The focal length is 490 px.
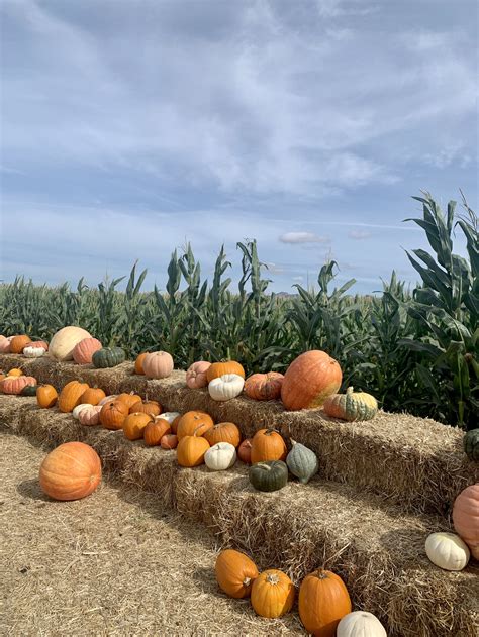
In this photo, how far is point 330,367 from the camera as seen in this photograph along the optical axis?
4438mm

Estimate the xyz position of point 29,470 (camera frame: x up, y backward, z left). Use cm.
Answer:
(-176, -568, 242)

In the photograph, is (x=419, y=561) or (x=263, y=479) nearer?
(x=419, y=561)

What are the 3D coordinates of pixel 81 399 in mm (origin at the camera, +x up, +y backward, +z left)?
(-1082, -6594, 2116)

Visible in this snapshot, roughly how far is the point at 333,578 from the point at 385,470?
0.98m

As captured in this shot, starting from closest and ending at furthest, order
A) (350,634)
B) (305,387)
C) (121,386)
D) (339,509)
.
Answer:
(350,634) < (339,509) < (305,387) < (121,386)

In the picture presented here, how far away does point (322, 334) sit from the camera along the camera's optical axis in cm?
590

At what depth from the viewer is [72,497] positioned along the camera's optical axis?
470cm

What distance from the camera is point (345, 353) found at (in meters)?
5.61

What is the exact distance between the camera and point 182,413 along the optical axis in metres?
5.59

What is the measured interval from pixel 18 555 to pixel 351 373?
12.0 feet

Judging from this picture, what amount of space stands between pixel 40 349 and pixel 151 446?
481cm

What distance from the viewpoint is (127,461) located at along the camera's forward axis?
16.8ft

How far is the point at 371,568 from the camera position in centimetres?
295

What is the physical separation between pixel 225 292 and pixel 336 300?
83.4 inches

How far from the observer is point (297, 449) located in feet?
13.0

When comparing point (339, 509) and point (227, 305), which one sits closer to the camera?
point (339, 509)

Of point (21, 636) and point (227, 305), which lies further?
point (227, 305)

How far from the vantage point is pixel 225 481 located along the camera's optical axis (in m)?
4.10

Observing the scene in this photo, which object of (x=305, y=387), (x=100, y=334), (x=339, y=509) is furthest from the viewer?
(x=100, y=334)

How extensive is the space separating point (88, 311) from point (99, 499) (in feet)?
21.6

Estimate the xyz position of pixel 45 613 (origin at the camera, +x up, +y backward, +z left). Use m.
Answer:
(-1.83, -3.06, 1.20)

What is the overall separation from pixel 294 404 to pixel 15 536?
2590 millimetres
